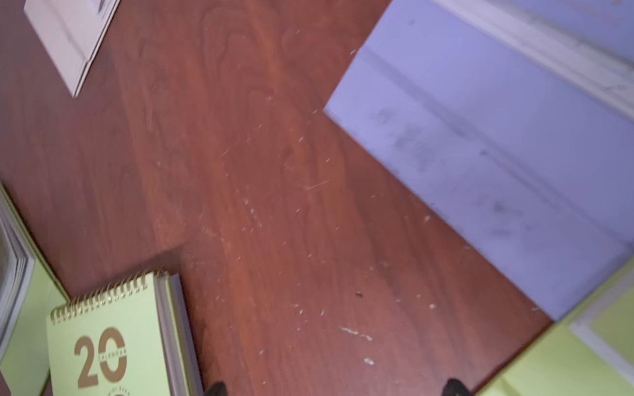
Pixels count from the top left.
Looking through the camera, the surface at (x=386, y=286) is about 7 in away.
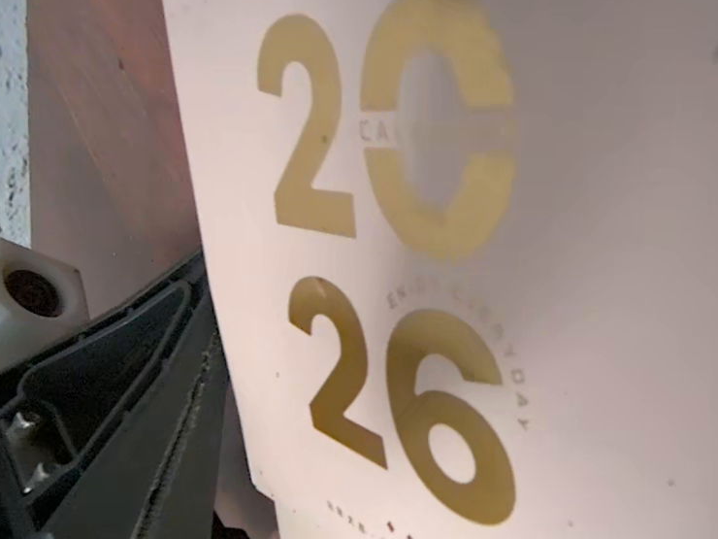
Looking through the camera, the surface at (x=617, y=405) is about 4 in away.
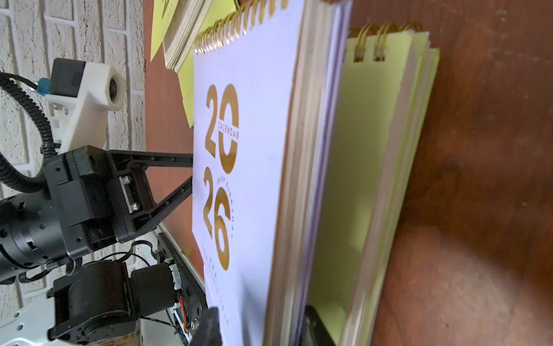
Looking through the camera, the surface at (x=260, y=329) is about 3 in away.
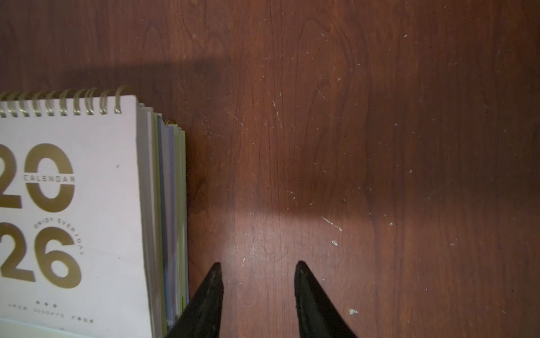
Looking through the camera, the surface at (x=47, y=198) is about 5 in away.
